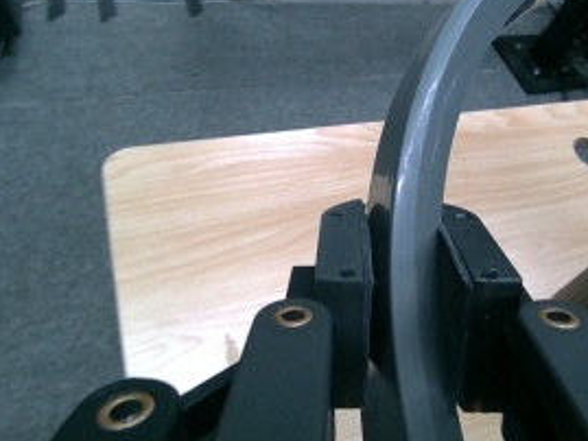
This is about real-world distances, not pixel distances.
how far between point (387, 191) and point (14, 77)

Approximately 150.2 centimetres.

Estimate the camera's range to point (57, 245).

Maybe 111.2 centimetres.

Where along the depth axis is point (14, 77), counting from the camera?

It's roughly 134.0 centimetres from the lens.

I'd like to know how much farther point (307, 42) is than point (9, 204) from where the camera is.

Something like 43.3 centimetres.

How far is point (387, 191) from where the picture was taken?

About 9.2 centimetres from the camera.

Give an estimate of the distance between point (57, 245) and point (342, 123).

Somewhere around 80.4 centimetres.

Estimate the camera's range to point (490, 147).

Maybe 53.0 centimetres.

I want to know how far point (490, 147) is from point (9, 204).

My estimate is 106.4 centimetres.

